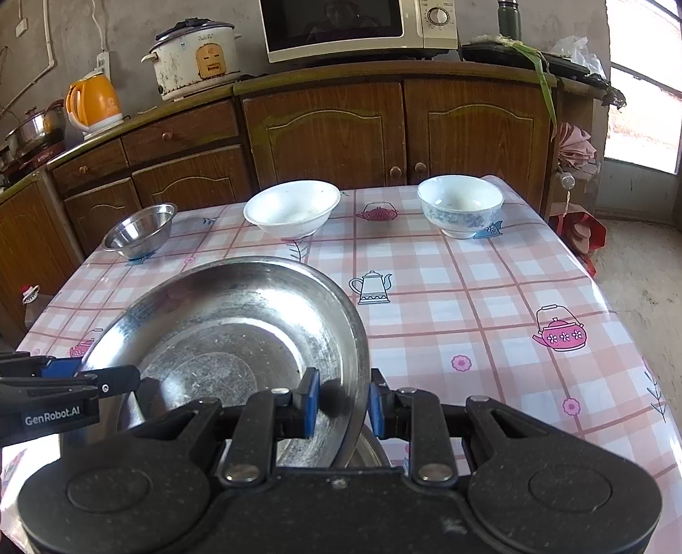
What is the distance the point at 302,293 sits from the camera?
0.191 meters

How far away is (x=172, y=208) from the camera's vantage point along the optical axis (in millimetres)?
584

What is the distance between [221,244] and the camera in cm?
53.1

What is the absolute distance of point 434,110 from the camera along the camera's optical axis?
2.175 feet

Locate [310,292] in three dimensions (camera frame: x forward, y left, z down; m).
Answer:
(0.187, 0.017, 0.009)

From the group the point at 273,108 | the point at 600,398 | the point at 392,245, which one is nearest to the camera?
the point at 600,398

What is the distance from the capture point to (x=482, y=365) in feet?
0.930

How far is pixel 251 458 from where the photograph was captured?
0.059 metres

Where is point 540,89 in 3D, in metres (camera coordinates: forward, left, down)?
(0.578, -0.464, -0.446)

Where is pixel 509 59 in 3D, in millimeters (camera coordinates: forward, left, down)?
(586, -399, -525)

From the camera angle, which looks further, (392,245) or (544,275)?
(392,245)

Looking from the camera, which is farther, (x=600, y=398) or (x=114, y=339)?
(x=600, y=398)

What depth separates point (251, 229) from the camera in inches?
21.91

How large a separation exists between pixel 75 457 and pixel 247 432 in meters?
0.042

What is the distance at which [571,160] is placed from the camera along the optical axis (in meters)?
0.792

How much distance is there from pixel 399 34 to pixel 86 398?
2.786 ft

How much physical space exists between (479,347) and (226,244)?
16.30 inches

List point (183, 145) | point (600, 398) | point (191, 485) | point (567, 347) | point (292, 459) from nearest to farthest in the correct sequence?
point (191, 485) < point (292, 459) < point (600, 398) < point (567, 347) < point (183, 145)

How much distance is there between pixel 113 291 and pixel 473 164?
0.806 m

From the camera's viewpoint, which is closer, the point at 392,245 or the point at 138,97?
the point at 392,245

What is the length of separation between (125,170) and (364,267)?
0.820 meters

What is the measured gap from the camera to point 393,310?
0.361 meters

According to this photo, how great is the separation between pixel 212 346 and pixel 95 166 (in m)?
0.984
